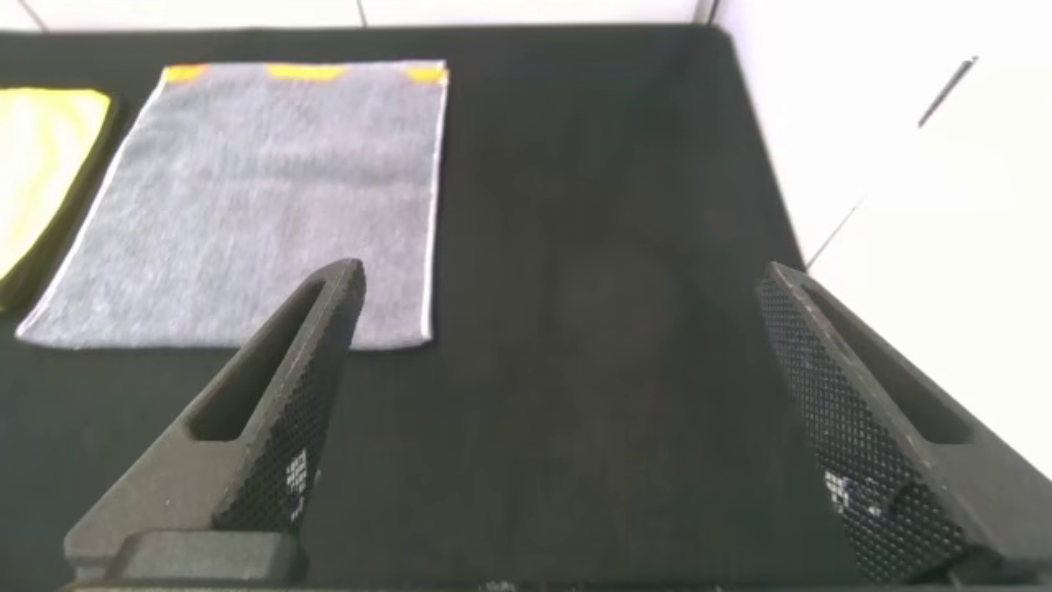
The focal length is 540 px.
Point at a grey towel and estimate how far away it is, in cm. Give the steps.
Position in the image: (272, 178)
Edge pixels: (94, 205), (436, 205)
Apparent size = 436 - 94 = 342 px
Actual size ≈ 32.5 cm
Depth = focal length × actual size / apparent size = 540 × 32.5 / 342 = 51.3 cm
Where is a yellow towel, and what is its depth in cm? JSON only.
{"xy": [53, 120], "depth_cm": 56.1}
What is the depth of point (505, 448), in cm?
38.0
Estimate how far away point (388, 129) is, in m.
0.539
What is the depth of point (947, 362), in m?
0.316
